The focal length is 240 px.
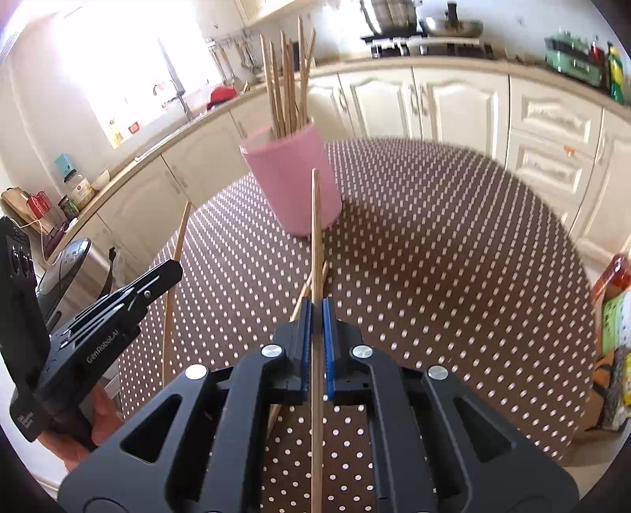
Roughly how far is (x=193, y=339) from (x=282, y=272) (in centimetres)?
11.9

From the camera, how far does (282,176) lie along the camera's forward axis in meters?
0.220

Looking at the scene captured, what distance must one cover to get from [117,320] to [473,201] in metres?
0.319

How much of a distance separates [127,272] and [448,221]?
4.437 feet

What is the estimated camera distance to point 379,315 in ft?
0.591

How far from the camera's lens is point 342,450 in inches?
4.53

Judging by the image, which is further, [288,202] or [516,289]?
[288,202]

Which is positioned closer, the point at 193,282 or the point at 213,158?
the point at 193,282

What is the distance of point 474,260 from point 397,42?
1.136m

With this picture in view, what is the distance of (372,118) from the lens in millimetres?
1093

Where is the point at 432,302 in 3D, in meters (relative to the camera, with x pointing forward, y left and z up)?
(0.172, -0.090, -0.046)

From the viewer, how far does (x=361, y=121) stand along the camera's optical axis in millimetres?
1153

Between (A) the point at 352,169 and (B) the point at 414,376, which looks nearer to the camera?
(B) the point at 414,376

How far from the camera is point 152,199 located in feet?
3.191

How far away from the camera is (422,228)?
0.226 metres

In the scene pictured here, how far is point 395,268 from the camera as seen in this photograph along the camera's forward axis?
0.205 meters

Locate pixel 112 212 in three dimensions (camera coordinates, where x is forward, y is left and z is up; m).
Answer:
(0.831, 0.962, 0.146)

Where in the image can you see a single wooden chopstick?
(315, 221)
